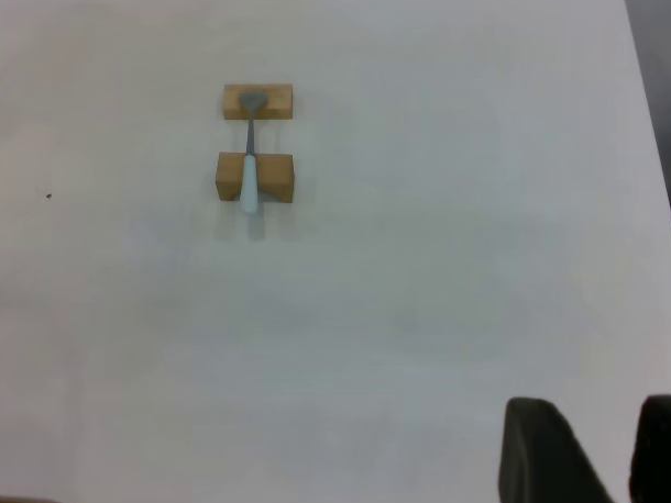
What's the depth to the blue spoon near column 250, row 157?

It's about 52.8 cm away.

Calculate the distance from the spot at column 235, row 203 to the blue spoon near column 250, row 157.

My estimate is 4.4 cm.

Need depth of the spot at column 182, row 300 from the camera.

That's 50.7 cm.

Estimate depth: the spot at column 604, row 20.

Close to 65.8 cm.

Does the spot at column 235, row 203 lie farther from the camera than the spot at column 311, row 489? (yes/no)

yes

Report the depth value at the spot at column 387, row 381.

I'd say 47.6 cm.

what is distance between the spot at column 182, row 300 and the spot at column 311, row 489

My estimate is 17.0 cm.

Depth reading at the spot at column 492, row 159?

That's 57.4 cm.

